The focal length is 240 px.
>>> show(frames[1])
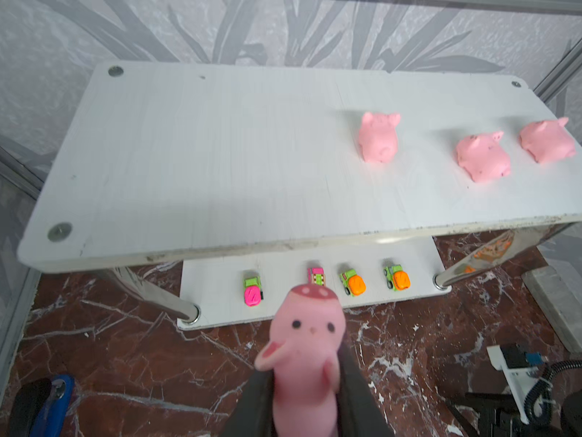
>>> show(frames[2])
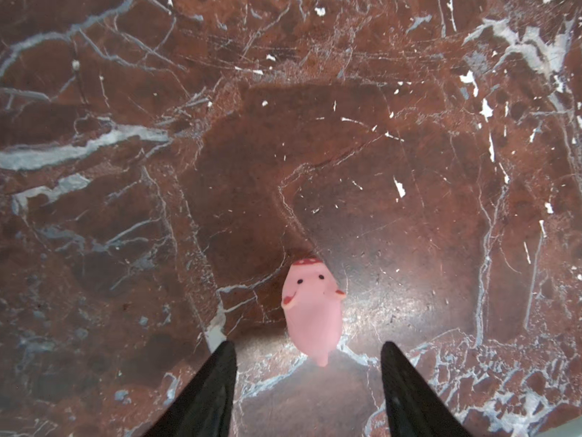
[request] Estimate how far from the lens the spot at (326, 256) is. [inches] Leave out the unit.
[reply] 5.9
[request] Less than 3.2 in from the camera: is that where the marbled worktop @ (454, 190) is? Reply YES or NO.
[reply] NO
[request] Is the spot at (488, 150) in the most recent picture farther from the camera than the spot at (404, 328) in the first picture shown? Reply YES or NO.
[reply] NO
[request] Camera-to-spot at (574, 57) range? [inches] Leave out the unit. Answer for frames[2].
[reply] 6.5
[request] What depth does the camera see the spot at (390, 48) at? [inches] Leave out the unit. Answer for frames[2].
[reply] 6.0
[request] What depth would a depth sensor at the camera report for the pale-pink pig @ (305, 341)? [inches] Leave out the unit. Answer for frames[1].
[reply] 2.9
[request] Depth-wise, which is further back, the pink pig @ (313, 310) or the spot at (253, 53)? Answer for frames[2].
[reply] spot at (253, 53)
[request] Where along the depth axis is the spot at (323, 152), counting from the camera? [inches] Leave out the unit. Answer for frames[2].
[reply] 5.9
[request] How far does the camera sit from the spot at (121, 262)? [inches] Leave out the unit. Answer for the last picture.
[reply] 5.5
